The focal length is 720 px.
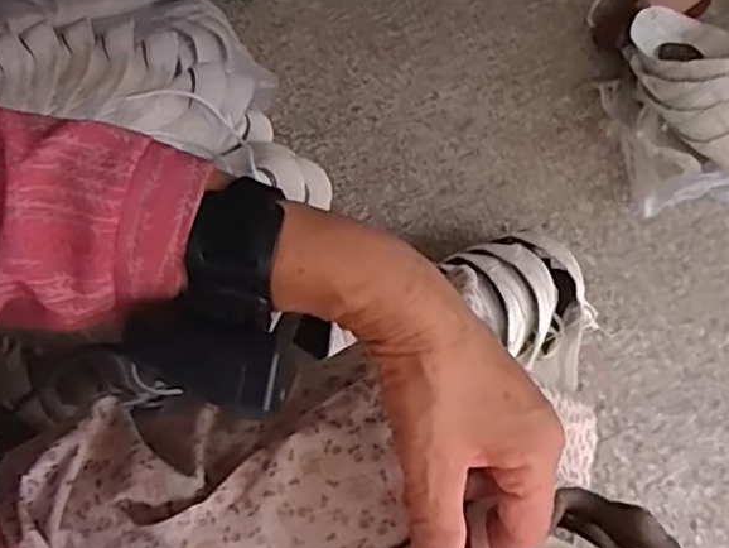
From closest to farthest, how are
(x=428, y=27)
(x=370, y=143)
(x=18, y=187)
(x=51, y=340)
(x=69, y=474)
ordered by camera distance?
(x=18, y=187), (x=69, y=474), (x=51, y=340), (x=370, y=143), (x=428, y=27)

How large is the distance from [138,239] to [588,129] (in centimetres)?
93.3

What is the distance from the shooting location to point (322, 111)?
3.448 feet

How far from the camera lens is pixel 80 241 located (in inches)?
11.19

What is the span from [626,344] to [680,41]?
0.526 metres

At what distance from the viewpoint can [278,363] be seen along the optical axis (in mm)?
289

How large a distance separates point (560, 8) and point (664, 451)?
2.398 feet

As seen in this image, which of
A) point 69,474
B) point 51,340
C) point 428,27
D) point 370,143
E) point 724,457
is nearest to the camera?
point 69,474

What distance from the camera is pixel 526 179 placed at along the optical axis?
1.037 metres

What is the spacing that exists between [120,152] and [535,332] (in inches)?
24.50

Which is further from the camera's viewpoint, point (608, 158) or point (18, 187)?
point (608, 158)

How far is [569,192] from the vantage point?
102.9cm

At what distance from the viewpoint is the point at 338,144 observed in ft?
3.377

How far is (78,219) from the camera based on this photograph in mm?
280

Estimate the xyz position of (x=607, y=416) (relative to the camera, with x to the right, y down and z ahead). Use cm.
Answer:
(27.9, 15.9, 88.6)

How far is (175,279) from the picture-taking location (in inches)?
11.77

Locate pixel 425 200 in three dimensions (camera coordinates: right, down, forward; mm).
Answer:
(83, -107, 1005)

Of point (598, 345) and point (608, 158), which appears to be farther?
point (608, 158)

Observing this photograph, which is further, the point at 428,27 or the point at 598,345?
the point at 428,27

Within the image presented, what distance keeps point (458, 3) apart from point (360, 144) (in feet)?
1.132

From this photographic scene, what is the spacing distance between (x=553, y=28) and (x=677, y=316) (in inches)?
20.60

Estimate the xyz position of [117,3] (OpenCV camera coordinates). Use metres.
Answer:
(-0.332, -0.365, 0.907)

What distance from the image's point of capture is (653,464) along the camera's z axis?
0.856 m
